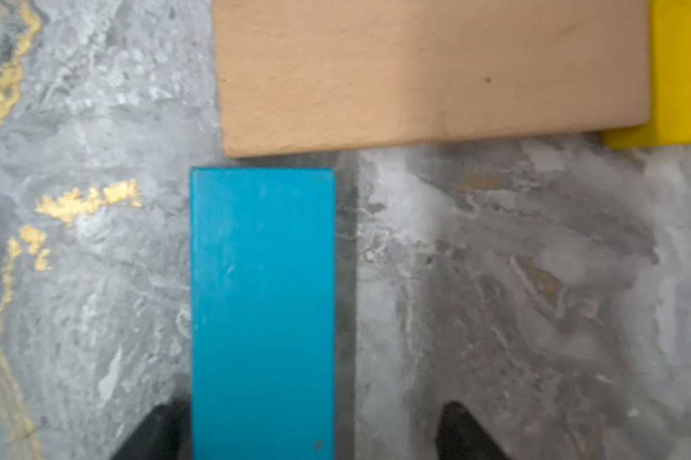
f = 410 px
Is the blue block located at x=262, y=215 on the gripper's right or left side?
Left.

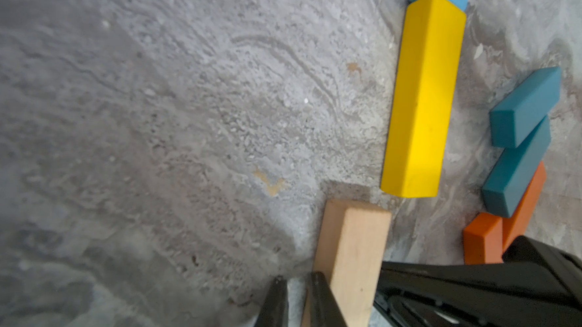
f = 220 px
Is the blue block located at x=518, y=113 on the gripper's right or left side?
Right.

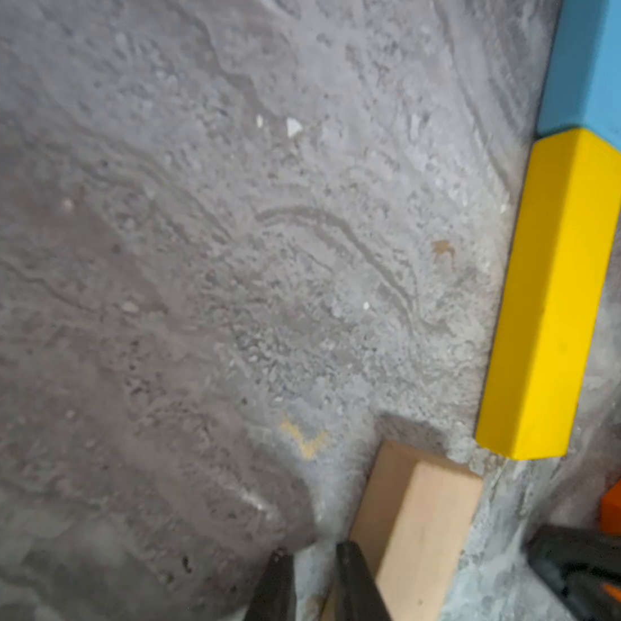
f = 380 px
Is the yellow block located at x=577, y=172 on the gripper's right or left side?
Right.

